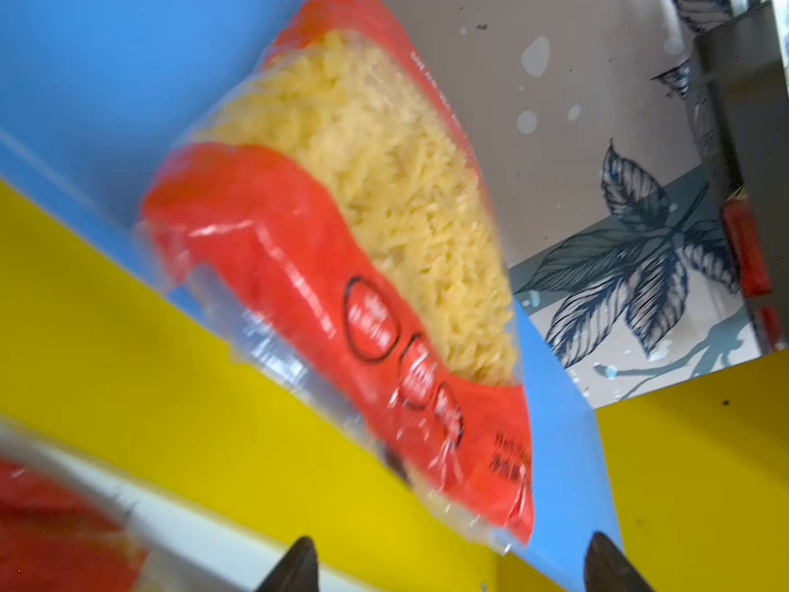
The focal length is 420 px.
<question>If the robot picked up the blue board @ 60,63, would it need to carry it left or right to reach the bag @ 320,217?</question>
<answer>Right.</answer>
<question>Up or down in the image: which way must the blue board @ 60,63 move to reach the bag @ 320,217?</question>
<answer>Down.</answer>
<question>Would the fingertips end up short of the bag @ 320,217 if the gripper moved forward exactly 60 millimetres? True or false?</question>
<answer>False.</answer>
